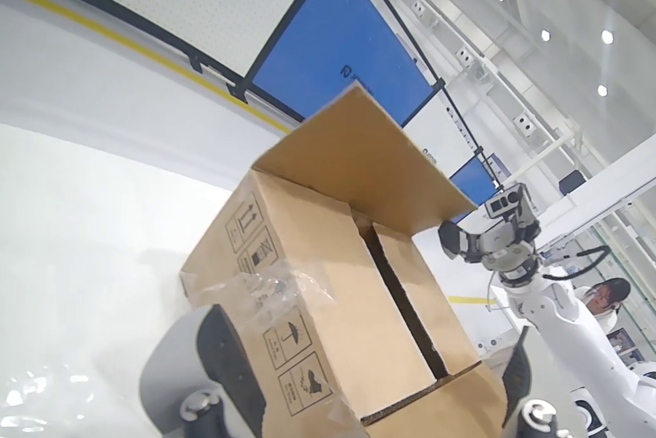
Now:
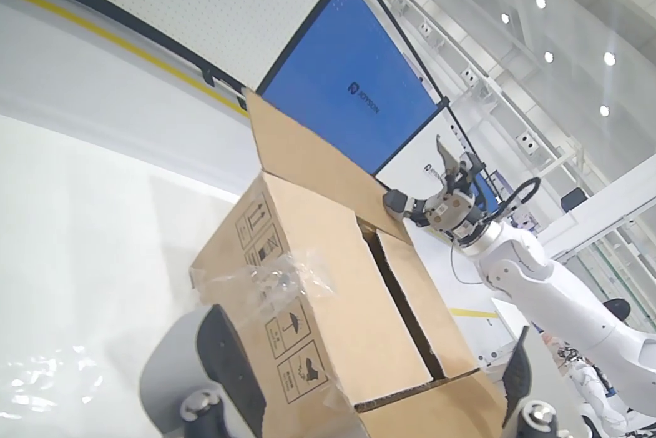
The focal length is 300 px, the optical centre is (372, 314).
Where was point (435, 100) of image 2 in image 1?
[431, 82]
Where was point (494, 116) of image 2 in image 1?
[490, 97]
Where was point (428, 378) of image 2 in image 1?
[431, 379]
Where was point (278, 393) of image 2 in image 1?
[280, 405]
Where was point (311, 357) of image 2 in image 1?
[313, 369]
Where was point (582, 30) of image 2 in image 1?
[579, 8]
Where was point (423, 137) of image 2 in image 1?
[419, 120]
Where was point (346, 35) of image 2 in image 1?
[336, 16]
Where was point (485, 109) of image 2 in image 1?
[481, 89]
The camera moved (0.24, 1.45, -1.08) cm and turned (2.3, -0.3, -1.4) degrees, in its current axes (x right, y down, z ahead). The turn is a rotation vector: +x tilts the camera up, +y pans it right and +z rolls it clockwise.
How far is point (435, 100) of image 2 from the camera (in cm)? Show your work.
In image 1: (431, 82)
Lens distortion: too large to triangulate
Depth: about 273.3 cm
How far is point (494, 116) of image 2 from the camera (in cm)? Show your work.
In image 1: (490, 97)
Lens distortion: too large to triangulate
Depth: about 509.8 cm
